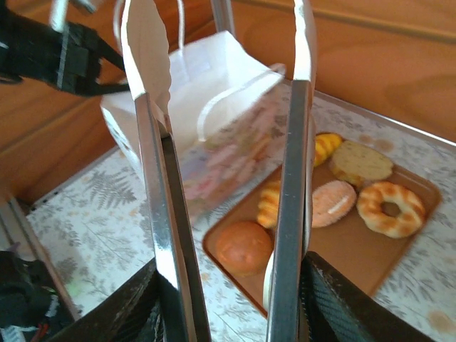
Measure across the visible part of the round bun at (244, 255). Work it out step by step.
Real span: about 8.8 cm
Opposite edges: (244, 221), (244, 276)
Span in pixels = 276 - 221 = 55 px
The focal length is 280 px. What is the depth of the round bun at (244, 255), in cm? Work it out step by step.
Distance = focal length * real span / span in pixels = 280 * 8.8 / 55 = 44.8 cm
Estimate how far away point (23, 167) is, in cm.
64.7
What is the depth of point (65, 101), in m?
0.63
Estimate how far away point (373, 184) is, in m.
0.51
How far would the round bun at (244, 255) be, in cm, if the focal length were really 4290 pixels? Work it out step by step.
Distance = focal length * real span / span in pixels = 4290 * 8.8 / 55 = 686.4 cm
